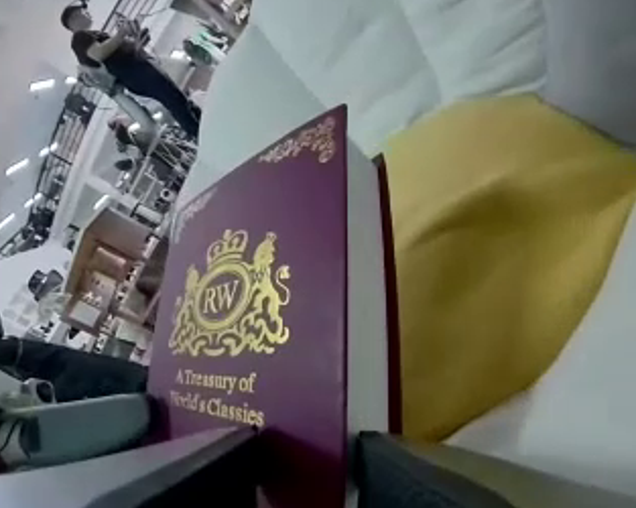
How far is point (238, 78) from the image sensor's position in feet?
1.474

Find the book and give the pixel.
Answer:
(287, 441)

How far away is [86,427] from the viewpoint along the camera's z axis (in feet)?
0.406

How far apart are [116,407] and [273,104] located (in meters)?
0.418

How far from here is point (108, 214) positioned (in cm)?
185.4

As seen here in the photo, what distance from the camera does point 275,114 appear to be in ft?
1.391

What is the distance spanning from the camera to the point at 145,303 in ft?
7.283

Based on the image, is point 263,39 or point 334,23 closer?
point 334,23

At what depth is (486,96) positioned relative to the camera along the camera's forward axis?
0.813ft

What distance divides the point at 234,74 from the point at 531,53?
0.416 metres

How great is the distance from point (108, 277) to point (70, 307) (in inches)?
14.39

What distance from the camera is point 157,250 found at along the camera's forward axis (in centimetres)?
204.7

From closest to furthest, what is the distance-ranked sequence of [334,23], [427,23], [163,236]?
[427,23] < [334,23] < [163,236]

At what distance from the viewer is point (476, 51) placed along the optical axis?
237 mm

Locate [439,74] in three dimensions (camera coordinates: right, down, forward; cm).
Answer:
(12.4, -18.5, 28.3)

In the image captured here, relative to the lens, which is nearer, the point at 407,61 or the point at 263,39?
the point at 407,61

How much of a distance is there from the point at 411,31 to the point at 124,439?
419 mm

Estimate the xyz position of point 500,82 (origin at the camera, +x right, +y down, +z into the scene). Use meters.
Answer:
(0.159, -0.152, 0.231)
